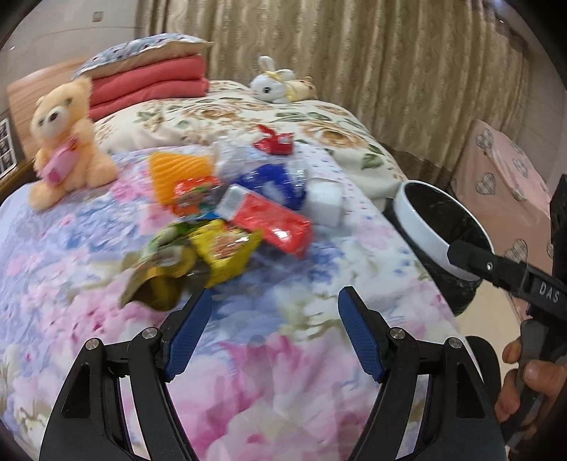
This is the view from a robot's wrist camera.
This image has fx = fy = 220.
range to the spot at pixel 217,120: 0.513 m
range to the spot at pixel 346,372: 0.130 m
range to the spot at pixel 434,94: 1.057 m
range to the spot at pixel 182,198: 0.206 m
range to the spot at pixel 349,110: 1.331 m
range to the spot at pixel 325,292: 0.186 m
